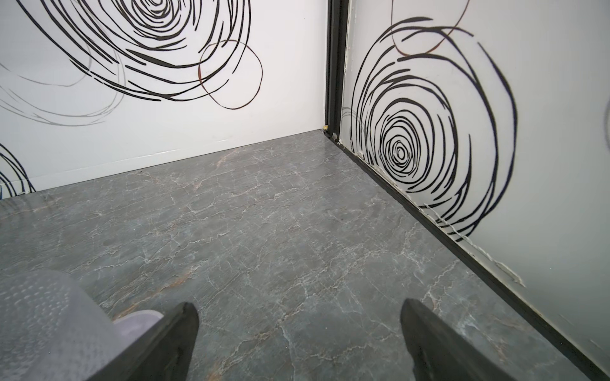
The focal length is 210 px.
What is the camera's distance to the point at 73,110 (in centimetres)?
37.4

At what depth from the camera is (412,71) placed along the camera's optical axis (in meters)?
0.302

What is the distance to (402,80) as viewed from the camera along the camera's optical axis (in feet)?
1.057

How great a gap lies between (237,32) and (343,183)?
32.5cm

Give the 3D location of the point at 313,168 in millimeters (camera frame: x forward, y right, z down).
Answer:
(375, 28, -35)

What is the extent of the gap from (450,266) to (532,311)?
105mm

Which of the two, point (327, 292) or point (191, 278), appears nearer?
point (327, 292)

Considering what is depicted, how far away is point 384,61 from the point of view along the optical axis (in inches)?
13.71

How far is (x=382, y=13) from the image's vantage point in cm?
32.9

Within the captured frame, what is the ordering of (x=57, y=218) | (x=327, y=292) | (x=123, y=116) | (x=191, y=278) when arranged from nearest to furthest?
(x=327, y=292) < (x=191, y=278) < (x=57, y=218) < (x=123, y=116)

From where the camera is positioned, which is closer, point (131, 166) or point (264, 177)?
point (264, 177)

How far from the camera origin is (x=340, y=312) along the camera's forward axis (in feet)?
0.629

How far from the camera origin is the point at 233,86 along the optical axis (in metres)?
0.433

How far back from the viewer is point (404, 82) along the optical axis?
0.320 metres

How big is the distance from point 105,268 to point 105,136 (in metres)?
0.283

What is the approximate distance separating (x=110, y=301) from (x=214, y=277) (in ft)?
0.333

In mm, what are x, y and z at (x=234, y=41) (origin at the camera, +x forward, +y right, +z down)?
(398, -118, -258)

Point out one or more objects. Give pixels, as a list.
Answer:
- frosted tumbler [43, 313]
